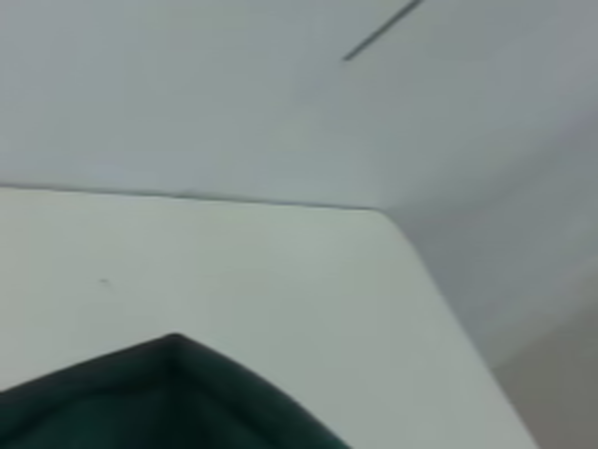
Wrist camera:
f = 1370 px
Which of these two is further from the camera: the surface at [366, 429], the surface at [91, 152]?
the surface at [366, 429]
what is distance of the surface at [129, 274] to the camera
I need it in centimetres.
roughly 56.8 cm
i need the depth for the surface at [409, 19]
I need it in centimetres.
roughly 59.5 cm
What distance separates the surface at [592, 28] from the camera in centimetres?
roughly 73.4 cm
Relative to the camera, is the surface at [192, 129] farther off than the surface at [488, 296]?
no
